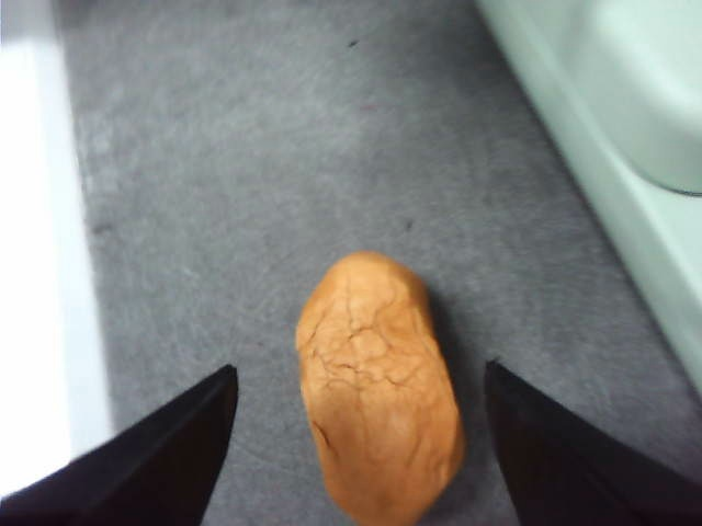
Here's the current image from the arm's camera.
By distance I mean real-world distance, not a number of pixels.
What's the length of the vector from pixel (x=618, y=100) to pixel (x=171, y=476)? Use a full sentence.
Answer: Measured in 3D, the distance from pixel (x=618, y=100) to pixel (x=171, y=476) is 15.8 centimetres.
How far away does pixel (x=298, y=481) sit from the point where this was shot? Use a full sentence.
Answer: Looking through the camera, pixel (x=298, y=481) is about 18.9 centimetres away.
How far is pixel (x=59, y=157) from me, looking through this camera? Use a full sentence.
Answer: In camera coordinates, pixel (x=59, y=157) has a depth of 25.6 centimetres.
